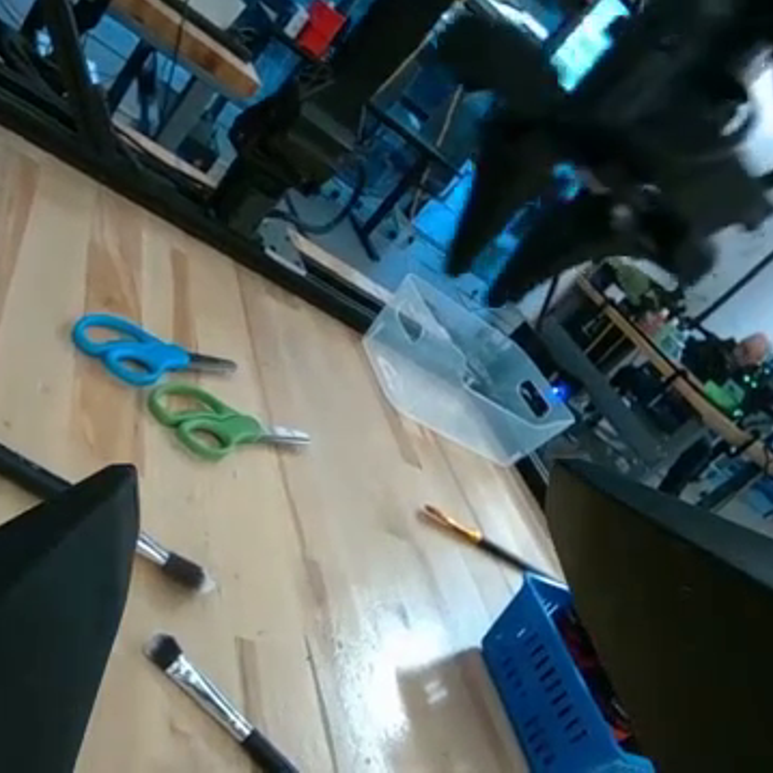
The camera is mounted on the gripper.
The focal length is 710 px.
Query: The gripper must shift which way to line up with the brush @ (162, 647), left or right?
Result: Left, I think.
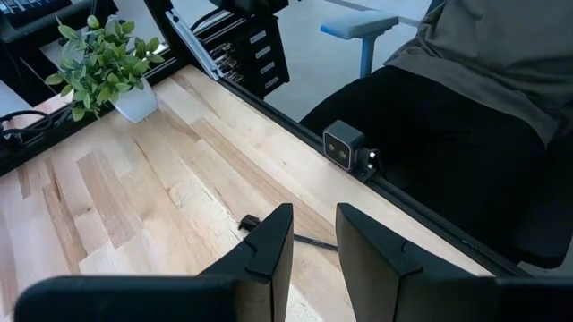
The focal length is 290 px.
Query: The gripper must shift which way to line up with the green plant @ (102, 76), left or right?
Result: Left, I think.
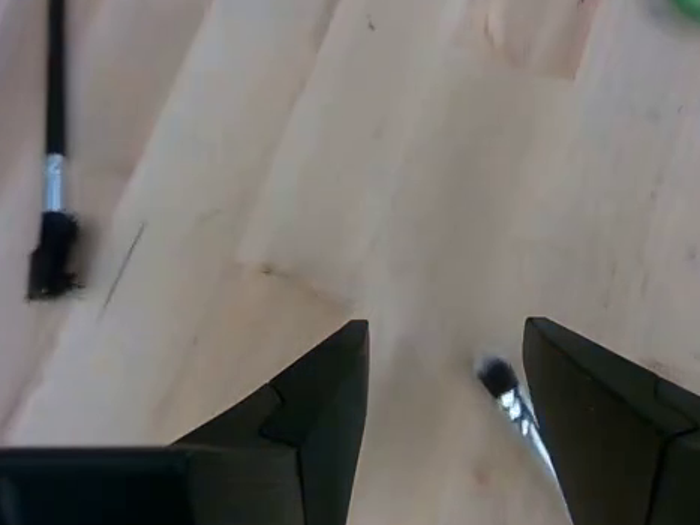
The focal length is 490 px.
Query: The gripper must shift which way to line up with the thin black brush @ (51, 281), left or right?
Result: Left, I think.
